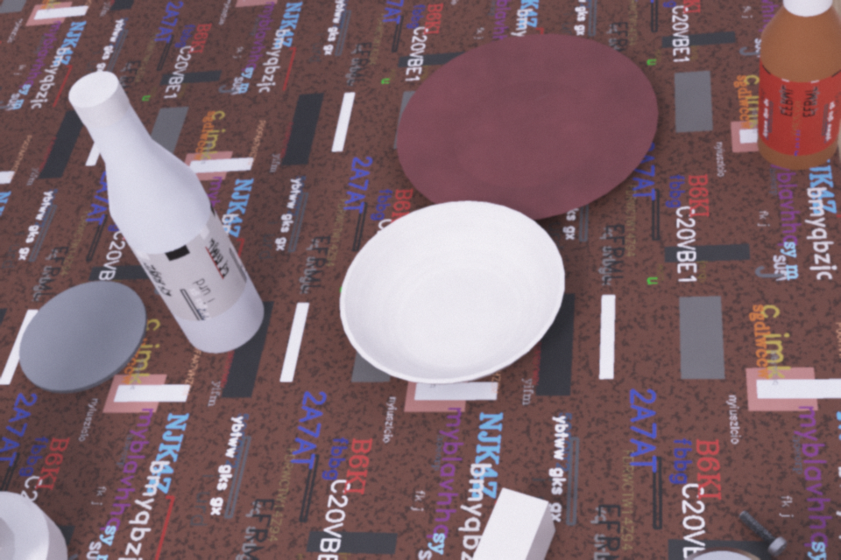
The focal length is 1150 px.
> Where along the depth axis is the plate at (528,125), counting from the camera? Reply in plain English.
The camera is separated from the plate at (528,125) by 90.0 cm.
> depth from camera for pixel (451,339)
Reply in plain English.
Pixel (451,339) lies at roughly 78.8 cm from the camera.
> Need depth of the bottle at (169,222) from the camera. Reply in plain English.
Seen from the camera, the bottle at (169,222) lies at a depth of 72.2 cm.
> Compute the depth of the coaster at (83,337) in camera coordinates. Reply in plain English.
Seen from the camera, the coaster at (83,337) lies at a depth of 85.8 cm.
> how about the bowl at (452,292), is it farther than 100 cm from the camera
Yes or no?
No.
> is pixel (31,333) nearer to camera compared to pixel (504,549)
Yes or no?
No.
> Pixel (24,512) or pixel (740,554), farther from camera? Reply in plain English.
Out of pixel (24,512) and pixel (740,554), the one further from the camera is pixel (24,512).
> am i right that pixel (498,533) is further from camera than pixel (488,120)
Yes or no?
No.
